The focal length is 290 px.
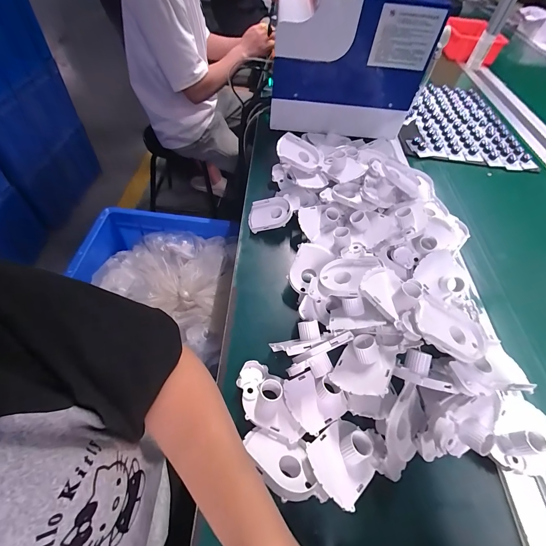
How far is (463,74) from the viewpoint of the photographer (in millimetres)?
1127

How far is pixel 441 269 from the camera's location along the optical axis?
0.457 m

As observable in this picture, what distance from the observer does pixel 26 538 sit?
174 millimetres

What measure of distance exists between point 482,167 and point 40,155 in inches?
59.25

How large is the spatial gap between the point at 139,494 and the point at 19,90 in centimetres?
126.8

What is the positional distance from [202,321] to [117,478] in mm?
395

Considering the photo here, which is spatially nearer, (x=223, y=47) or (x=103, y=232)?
(x=103, y=232)

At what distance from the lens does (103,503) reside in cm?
21.2

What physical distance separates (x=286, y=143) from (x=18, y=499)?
56.3cm

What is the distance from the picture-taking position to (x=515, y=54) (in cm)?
135.8

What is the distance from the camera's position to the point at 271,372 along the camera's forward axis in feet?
1.290

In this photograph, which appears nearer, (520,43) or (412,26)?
(412,26)

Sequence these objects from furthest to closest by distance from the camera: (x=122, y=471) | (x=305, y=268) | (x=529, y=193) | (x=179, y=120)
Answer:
(x=179, y=120), (x=529, y=193), (x=305, y=268), (x=122, y=471)

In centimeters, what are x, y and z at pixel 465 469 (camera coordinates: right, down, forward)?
(23.6, 24.1, 35.8)

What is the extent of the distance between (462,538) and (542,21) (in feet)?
6.314

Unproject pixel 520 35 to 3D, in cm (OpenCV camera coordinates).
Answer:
(114.4, -109.7, 132.5)

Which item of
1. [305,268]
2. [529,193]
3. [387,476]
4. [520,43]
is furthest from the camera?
[520,43]

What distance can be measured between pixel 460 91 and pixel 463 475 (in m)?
1.069

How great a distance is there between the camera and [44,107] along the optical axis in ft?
3.363

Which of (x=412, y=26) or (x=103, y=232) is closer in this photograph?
(x=412, y=26)

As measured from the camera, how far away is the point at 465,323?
358mm

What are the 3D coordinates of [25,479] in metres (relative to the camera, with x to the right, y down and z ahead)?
(-0.141, 0.118, 0.167)

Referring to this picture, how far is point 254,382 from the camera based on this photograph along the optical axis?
377 mm
